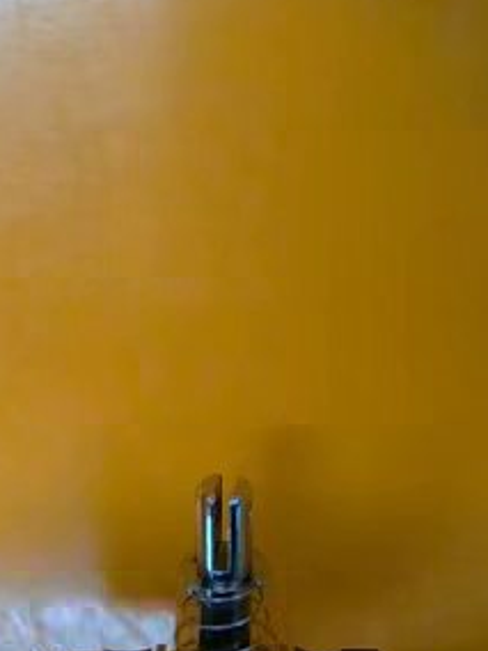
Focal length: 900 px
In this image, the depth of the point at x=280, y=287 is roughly ten centimetres.
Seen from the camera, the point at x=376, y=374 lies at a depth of eleven centimetres.
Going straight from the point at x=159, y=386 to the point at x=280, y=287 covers two centimetres.
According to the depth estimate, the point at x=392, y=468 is eleven centimetres from the camera.
